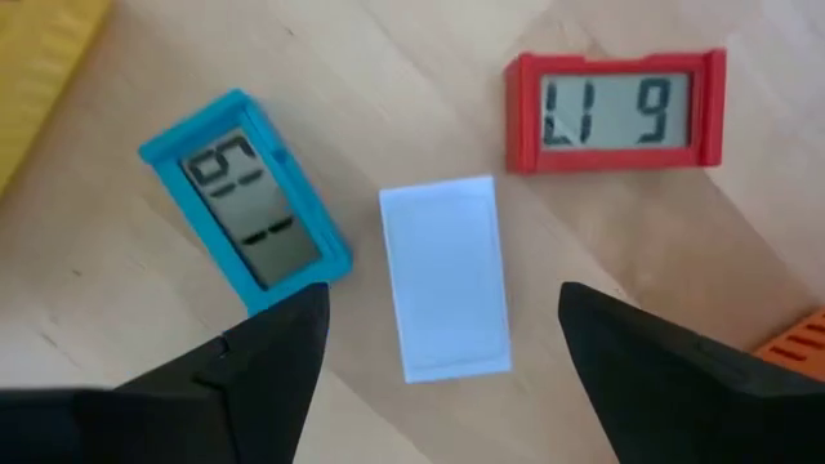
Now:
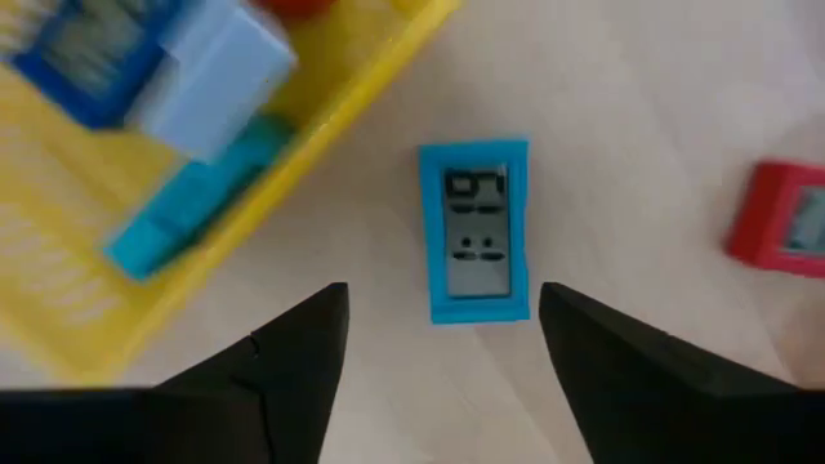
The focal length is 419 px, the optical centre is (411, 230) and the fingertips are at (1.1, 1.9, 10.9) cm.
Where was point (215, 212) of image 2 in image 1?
out of view
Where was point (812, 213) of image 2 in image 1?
[560, 103]
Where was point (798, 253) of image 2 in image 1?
[567, 149]
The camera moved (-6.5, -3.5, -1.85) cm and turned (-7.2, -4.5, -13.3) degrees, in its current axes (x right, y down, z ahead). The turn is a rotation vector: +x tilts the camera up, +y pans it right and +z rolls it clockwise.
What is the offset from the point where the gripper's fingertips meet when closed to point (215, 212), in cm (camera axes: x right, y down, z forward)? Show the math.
Same point in image 1: out of view, so can't triangulate
Depth ≈ 12.4 cm
Right of the camera = (x - centre x) · depth / focal length = (215 - 411) · 12.4 / 419 = -5.8 cm
Down from the camera = (y - centre y) · depth / focal length = (212 - 230) · 12.4 / 419 = -0.5 cm
Offset = (right, down, depth) - fingertips = (-5.8, -0.5, 12.4) - (1.1, 1.9, 10.9) = (-6.9, -2.4, 1.5) cm
Would closing now pinch that exact spot? no
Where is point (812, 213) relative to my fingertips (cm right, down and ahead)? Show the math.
Same point in image 1: (560, 103)
Lens distortion: small
Without the rotation = (560, 103) rotated by (7.2, 4.5, 13.3) degrees = (639, 83)
Disparity in x = 639 - 812 = -173 px
Pixels from centre = 639 - 411 = 228 px
Depth = (focal length · move right - pixels from centre · move ahead) / disparity = (419 · (-6.5) - 228 · (-1.85)) / (-173) = (-2723.5 - (-421.8)) / (-173) = -2301.7 / (-173) = 13.3 cm
Right of the camera ≈ 12.9 cm
Down from the camera ≈ -0.5 cm
Offset = (right, down, depth) - fingertips = (12.9, -0.5, 13.3) - (1.1, 1.9, 10.9) = (11.8, -2.4, 2.4) cm
Would closing now pinch that exact spot? no
